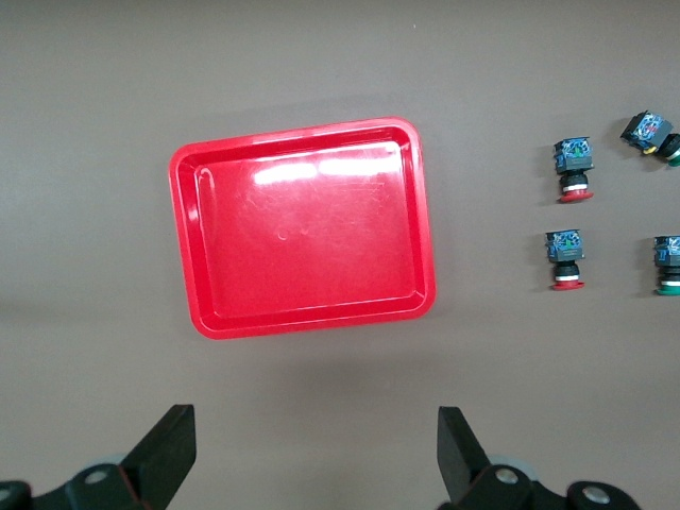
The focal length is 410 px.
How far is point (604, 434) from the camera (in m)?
0.578
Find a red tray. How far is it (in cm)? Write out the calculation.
Position in the image: (303, 223)
Edges: (179, 244), (427, 214)
Span in pixels = sqrt((427 - 179)^2 + (244 - 214)^2) = 250 px
Physical span: about 33.0 cm
Depth = focal length * physical span / span in pixels = 410 * 33.0 / 250 = 54.1 cm
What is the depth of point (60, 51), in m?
0.561
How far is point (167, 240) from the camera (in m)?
0.579
